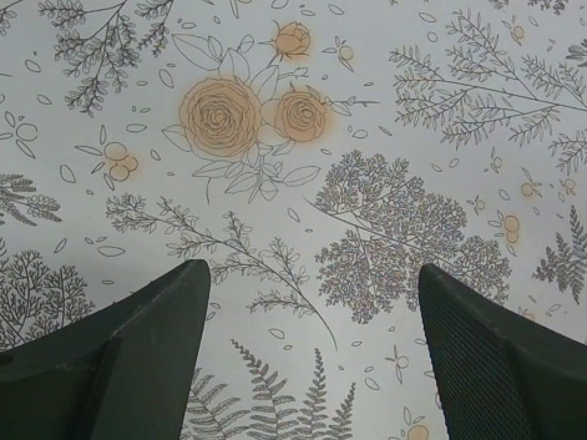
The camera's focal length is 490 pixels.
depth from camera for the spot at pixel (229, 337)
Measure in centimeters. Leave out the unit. 23.8
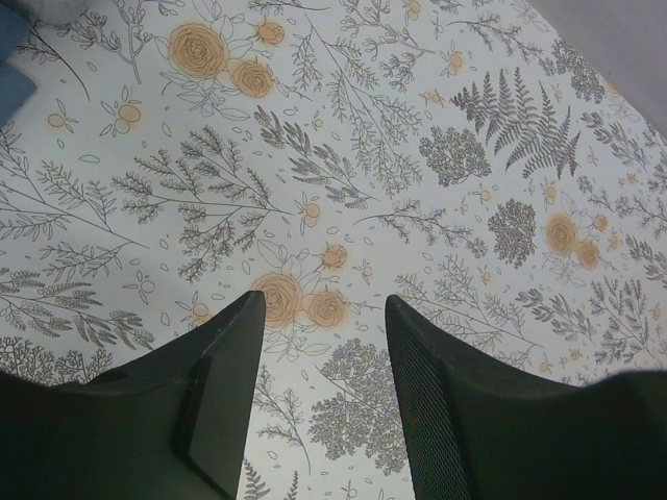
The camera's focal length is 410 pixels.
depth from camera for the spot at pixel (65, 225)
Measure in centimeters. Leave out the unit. 25.0
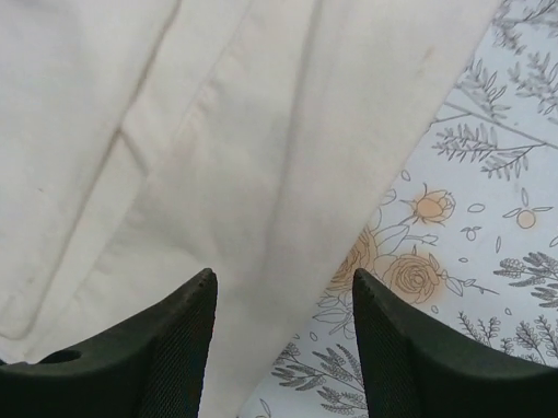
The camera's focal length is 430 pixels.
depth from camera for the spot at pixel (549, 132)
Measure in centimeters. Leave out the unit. 21.2
